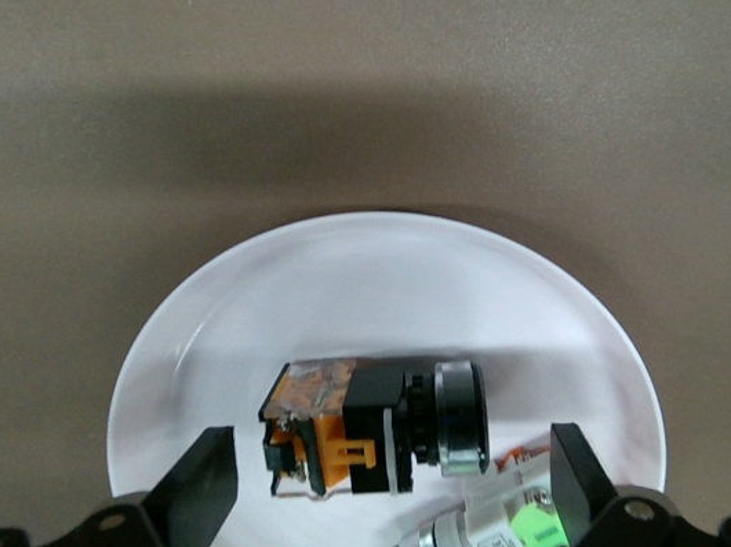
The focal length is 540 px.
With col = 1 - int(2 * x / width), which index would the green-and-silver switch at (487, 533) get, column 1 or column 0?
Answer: column 0
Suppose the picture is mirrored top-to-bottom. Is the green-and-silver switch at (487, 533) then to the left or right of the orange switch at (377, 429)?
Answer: right
